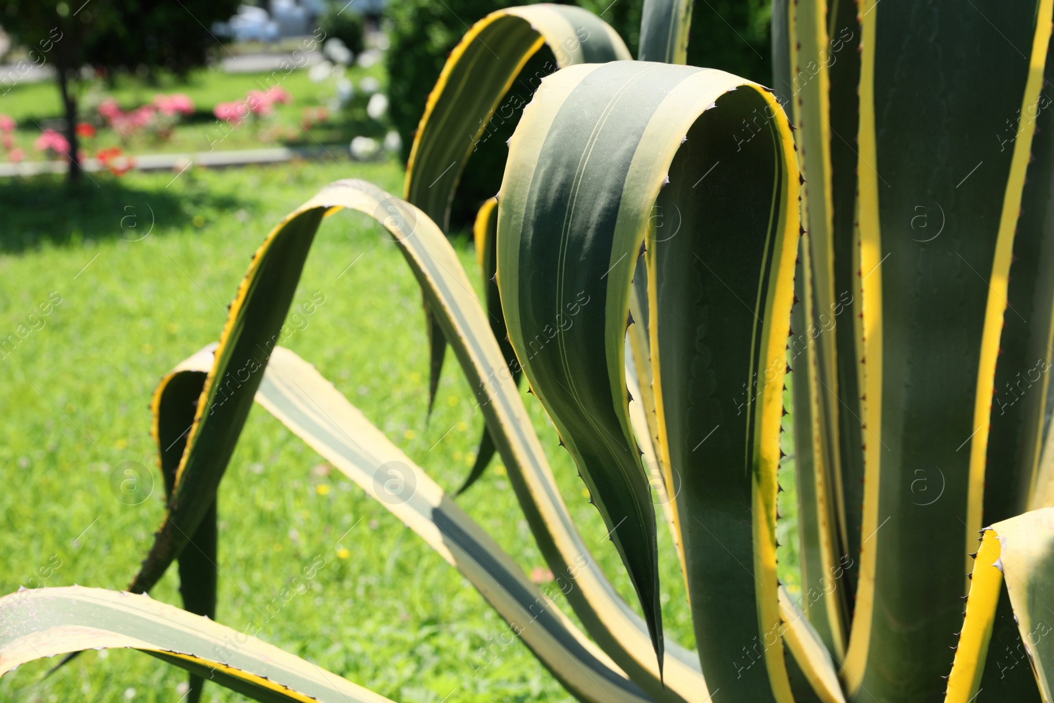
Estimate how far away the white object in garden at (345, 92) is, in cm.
987.5
